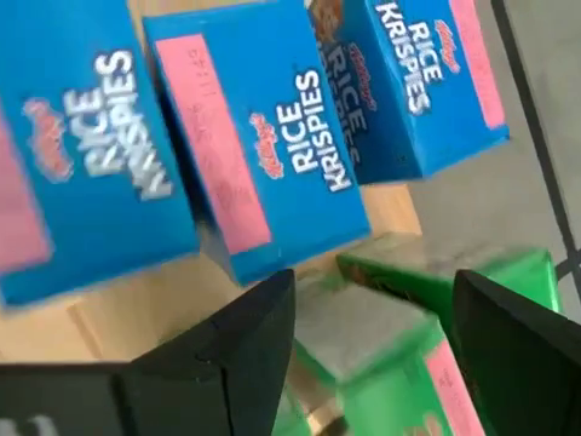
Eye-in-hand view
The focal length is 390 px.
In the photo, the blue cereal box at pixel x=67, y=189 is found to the left of the gripper.
